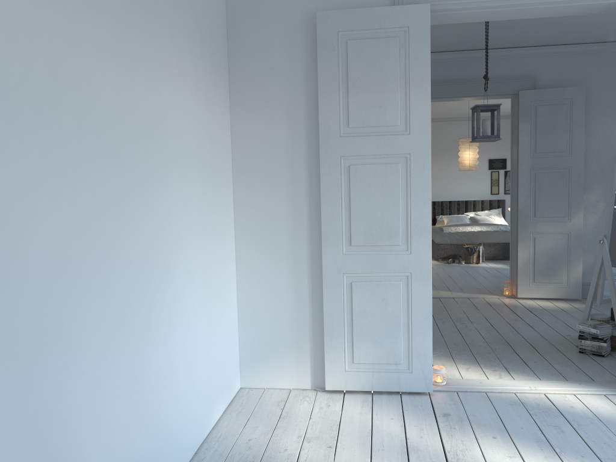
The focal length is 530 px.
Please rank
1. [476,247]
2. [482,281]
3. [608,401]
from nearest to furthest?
[608,401] < [482,281] < [476,247]

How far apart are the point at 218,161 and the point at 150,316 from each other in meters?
1.23

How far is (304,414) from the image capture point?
3062 millimetres

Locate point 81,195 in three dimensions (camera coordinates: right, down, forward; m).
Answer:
(-0.70, -0.14, 1.66)

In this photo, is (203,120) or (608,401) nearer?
(203,120)

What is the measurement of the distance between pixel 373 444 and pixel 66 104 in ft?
6.85

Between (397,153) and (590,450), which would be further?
(397,153)

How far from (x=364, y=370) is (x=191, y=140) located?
5.73 ft

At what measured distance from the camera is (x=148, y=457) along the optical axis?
6.91ft

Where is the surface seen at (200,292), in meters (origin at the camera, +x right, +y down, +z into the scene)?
(-0.56, 0.27, 2.76)

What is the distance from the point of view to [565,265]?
5.96 meters

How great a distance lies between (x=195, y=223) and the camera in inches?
106

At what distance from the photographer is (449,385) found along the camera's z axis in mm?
3422

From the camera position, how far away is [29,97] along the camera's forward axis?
1415 mm

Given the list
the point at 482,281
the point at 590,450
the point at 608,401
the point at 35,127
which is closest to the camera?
the point at 35,127

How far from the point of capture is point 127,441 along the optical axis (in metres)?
1.94

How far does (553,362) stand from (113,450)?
3.18 meters

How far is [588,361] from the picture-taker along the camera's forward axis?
388 centimetres

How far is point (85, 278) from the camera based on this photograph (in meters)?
1.67

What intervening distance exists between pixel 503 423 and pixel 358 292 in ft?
3.56

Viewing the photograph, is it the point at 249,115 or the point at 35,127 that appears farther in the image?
the point at 249,115

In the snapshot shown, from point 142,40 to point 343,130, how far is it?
143cm

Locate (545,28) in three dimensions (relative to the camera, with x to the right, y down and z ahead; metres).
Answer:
(2.32, -2.07, 5.20)
